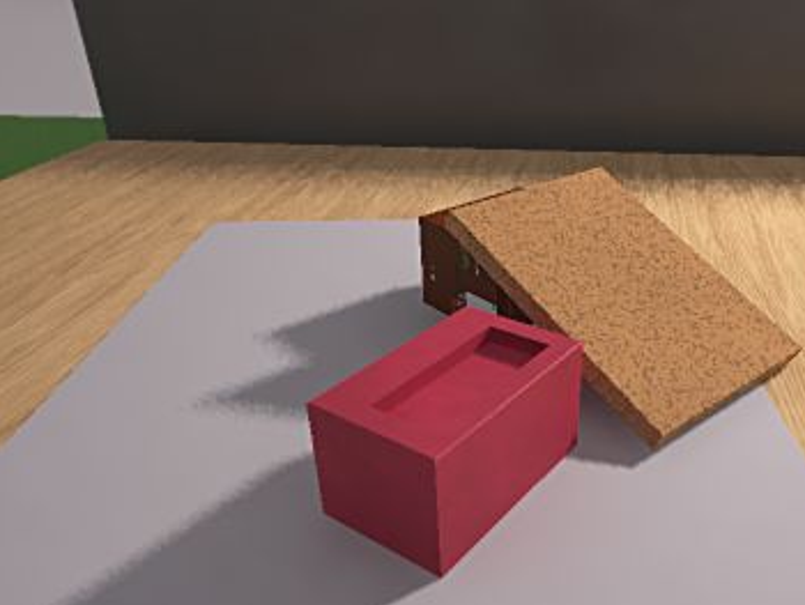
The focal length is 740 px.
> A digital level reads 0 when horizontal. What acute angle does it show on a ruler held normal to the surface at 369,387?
89°
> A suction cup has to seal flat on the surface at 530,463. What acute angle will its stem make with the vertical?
90°
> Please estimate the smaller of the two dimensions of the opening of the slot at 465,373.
2.7cm
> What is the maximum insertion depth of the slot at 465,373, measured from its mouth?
0.7cm
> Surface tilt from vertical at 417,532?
0°
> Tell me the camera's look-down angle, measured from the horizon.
25°
